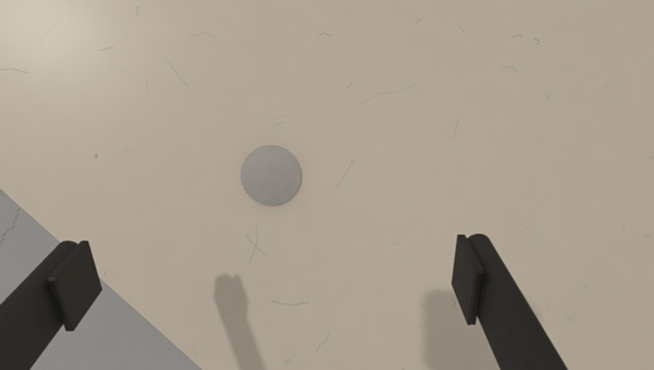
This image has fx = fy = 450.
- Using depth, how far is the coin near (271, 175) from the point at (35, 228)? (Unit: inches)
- That's roughly 3.7 inches.
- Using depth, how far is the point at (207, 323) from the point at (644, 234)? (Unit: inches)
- That's roughly 8.4 inches.
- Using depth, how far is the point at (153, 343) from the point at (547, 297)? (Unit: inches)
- That's roughly 7.1 inches.
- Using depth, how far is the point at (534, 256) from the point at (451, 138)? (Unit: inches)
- That's roughly 2.8 inches.
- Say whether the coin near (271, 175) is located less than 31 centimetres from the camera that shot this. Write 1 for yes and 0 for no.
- 1
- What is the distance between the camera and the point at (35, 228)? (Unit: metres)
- About 0.178 metres from the camera.
